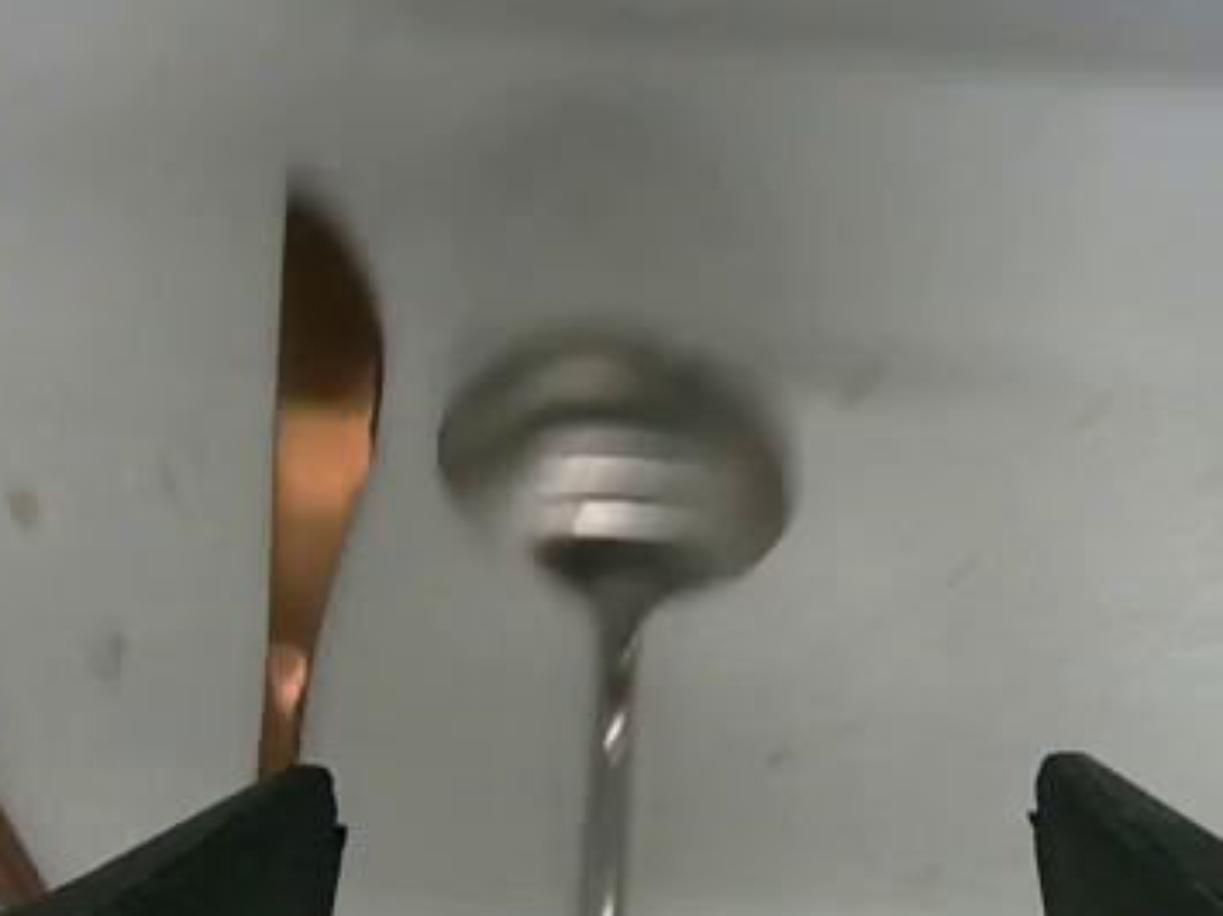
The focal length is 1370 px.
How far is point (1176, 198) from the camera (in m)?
0.190
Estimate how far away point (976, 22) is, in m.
0.178
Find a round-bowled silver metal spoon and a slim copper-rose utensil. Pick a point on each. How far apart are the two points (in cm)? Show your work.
Round-bowled silver metal spoon: pixel (608, 449), depth: about 20.8 cm
Slim copper-rose utensil: pixel (332, 328), depth: about 20.4 cm
Offset in the image plane: about 4.5 cm
Depth offset = 20.8 - 20.4 = 0.4 cm
Straight-line distance = sqrt(offset in the image plane^2 + depth offset^2) = sqrt(4.5^2 + 0.4^2) = 4.5 cm
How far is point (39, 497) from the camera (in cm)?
21.8
